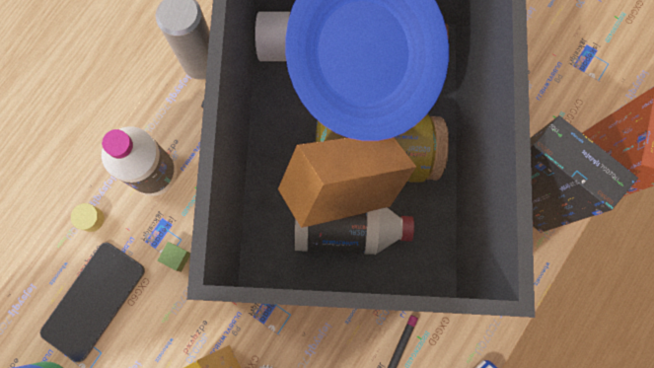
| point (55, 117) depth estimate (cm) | 142 |
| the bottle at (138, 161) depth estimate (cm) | 61 |
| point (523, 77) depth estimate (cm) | 52 |
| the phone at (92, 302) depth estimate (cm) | 68 |
